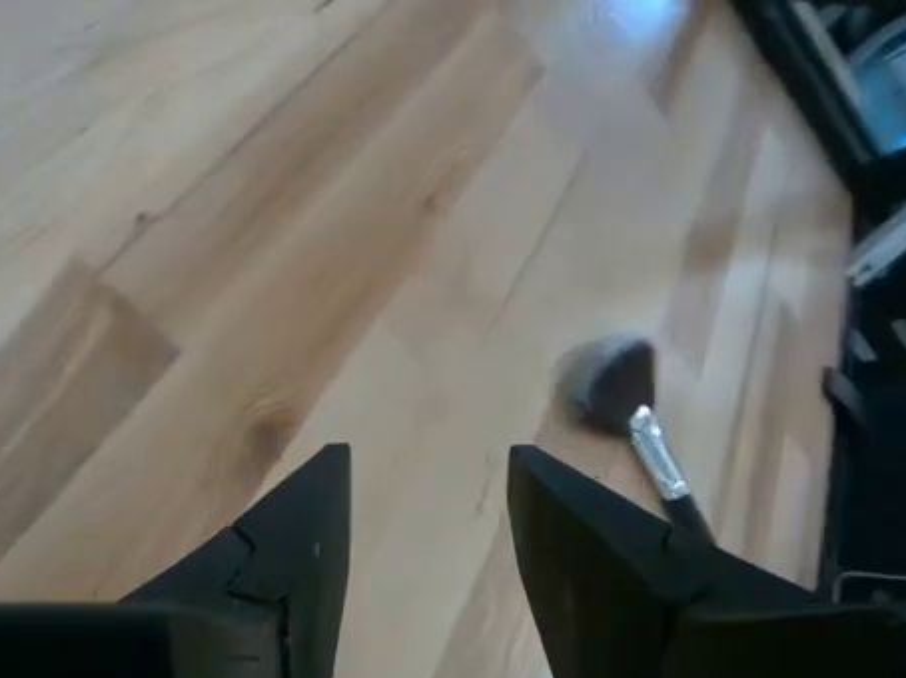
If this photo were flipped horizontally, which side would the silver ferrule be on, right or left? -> left
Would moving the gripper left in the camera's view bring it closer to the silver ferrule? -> no
